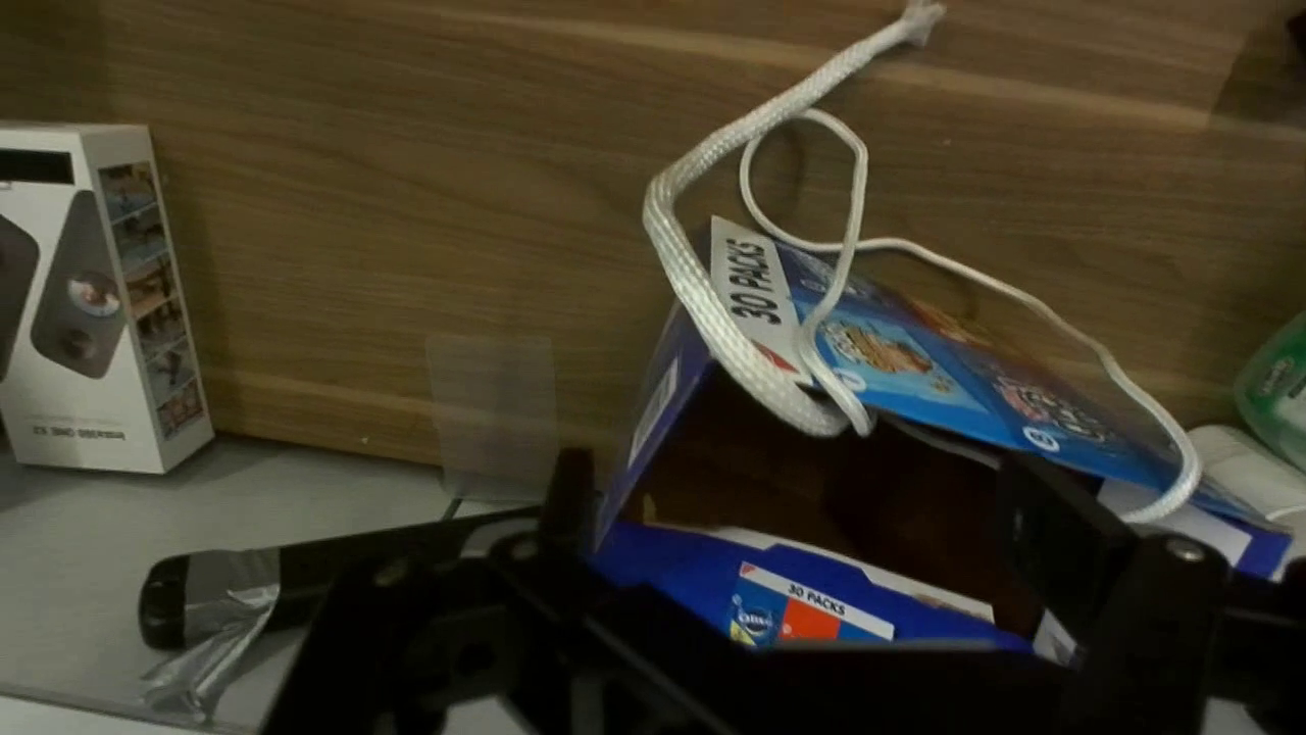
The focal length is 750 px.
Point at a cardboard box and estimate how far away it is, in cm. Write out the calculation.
Pixel: (102, 389)
Endpoints: (106, 125), (106, 469)
Apparent size = 469 − 125 = 344 px
True size ≈ 23.4 cm
Depth = focal length × true size ÷ apparent size = 750 × 23.4 ÷ 344 = 51.0 cm
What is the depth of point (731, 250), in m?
0.412
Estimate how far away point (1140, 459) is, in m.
0.296
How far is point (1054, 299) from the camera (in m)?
0.487
